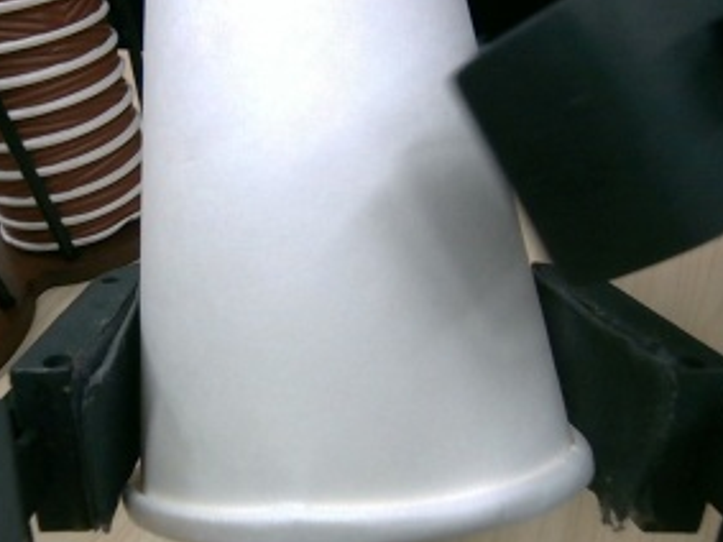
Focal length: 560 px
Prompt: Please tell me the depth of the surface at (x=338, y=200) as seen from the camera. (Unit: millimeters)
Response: 65 millimeters

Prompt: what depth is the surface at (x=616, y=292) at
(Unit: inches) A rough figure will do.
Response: 3 inches

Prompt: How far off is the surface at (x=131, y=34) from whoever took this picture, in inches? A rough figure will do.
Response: 10 inches

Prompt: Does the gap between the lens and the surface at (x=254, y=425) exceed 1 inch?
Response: yes

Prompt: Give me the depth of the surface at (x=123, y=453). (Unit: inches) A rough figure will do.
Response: 3 inches

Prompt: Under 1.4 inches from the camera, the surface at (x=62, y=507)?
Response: no

